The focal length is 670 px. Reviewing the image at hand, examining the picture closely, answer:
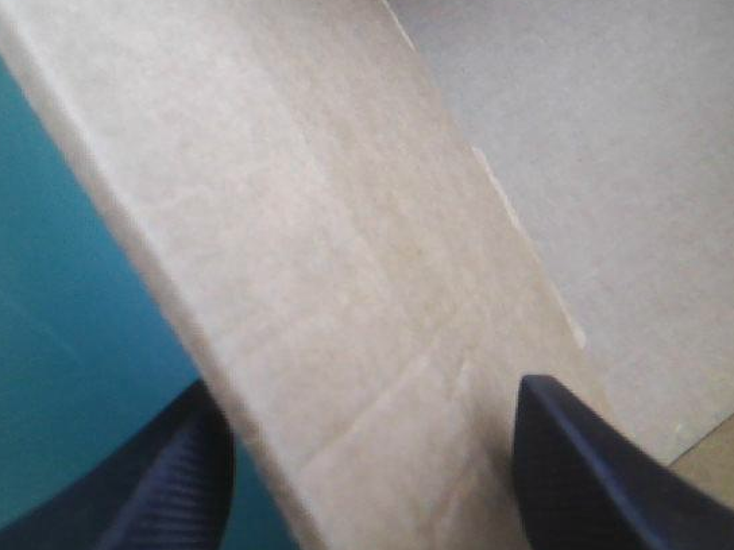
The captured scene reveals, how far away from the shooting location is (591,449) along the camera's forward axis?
0.296 ft

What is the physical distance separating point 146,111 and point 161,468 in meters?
0.046

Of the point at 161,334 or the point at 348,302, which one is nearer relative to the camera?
the point at 348,302

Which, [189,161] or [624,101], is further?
[624,101]

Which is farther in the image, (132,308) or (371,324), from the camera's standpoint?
(132,308)

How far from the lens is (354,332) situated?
0.105m

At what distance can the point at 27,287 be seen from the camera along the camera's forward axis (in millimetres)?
320

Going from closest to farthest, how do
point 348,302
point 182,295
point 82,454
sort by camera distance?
point 182,295, point 348,302, point 82,454

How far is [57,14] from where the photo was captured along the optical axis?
78mm

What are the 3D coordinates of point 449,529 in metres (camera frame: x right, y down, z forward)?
(0.013, 0.039, 0.105)

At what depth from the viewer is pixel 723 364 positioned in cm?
34.0

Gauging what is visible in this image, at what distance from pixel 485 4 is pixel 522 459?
0.305 m

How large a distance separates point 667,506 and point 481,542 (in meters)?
0.041

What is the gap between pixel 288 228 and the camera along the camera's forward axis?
0.102 meters

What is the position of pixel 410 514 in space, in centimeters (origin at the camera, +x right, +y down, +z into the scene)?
(0.6, 3.4, 9.7)

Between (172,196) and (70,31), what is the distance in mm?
22

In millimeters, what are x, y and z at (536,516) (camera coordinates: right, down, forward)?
(27, 38, 108)

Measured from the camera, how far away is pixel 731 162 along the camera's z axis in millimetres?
356

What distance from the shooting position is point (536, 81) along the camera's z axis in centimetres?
35.4

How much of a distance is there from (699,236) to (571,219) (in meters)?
0.068

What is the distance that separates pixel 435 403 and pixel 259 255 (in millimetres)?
46

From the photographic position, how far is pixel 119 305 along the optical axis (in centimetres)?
32.1

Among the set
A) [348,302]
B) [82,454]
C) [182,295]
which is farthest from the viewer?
[82,454]
